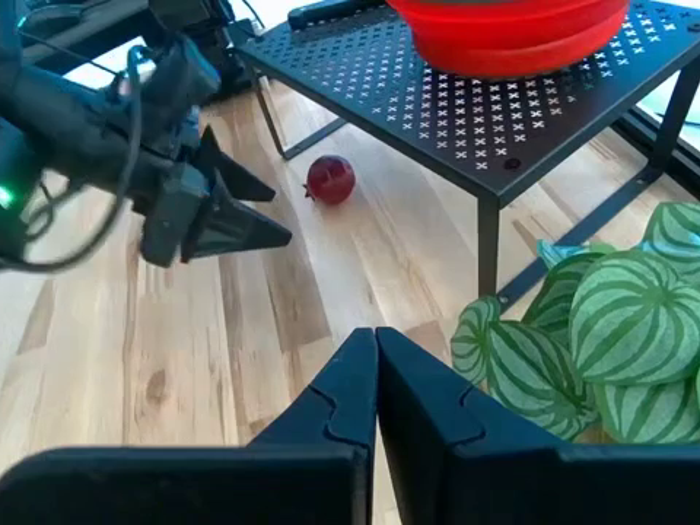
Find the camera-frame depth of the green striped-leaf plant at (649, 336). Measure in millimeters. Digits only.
201

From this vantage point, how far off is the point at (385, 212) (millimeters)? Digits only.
463

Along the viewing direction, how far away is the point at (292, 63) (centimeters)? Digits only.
40.7

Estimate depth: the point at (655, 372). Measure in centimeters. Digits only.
19.9

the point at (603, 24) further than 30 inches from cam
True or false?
False.

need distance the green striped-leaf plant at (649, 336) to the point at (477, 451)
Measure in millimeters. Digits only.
184

